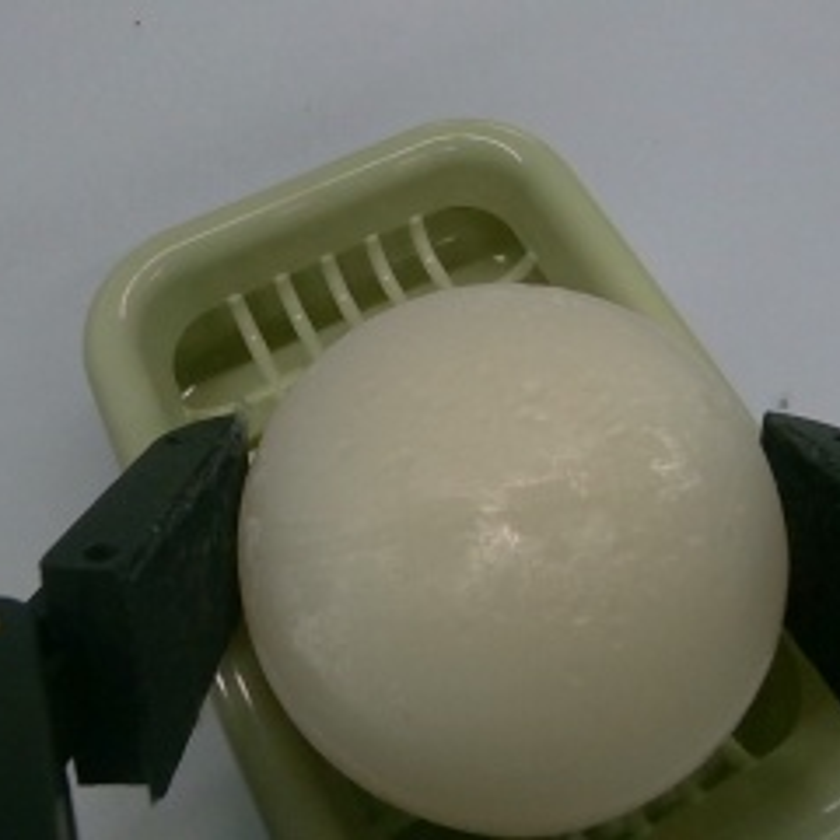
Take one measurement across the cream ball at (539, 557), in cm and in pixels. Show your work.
True size ≈ 5.7 cm
Edges: (242, 585), (782, 536)
Apparent size = sqrt((782 - 242)^2 + (585 - 536)^2) = 542 px
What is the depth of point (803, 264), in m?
0.16
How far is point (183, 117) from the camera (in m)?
0.17
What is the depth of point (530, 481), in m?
0.07
